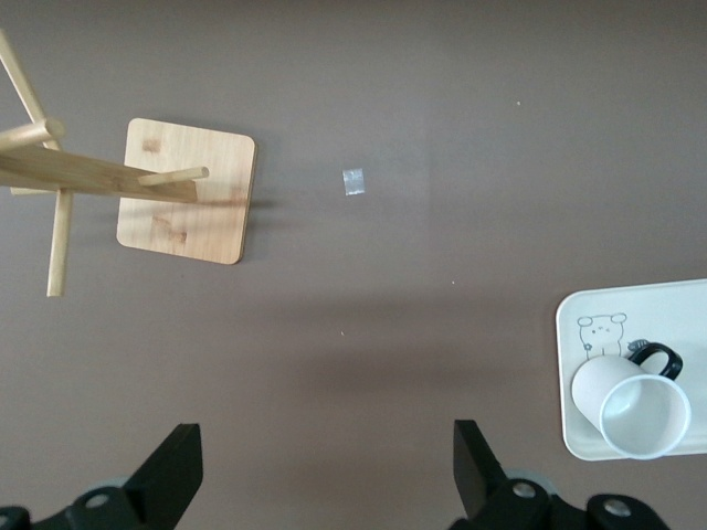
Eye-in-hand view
Q1. I'm teleoperating. How do I nudge the gripper in its own frame to get to the small pale scrap?
a. right 0.7 cm, up 13.4 cm and forward 37.0 cm
b. right 0.7 cm, down 13.4 cm and forward 37.0 cm
A1. a

